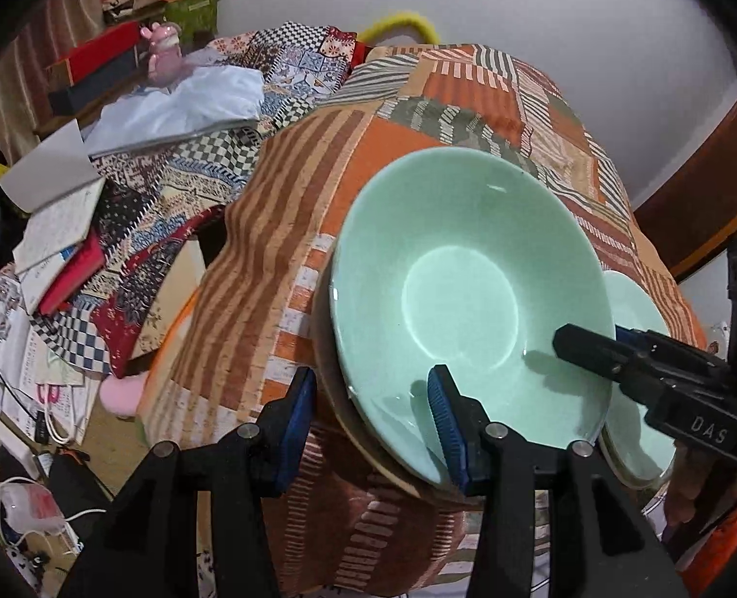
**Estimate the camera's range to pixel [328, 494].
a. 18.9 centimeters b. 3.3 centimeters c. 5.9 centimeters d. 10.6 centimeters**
d

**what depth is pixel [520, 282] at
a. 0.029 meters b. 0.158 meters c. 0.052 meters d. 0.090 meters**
b

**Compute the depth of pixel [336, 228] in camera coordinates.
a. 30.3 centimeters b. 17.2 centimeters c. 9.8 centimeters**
b

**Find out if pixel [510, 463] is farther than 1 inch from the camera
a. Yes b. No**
a

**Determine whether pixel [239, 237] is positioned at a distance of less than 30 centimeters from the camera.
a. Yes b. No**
a

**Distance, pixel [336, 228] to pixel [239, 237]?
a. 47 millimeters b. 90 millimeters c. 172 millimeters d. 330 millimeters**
b

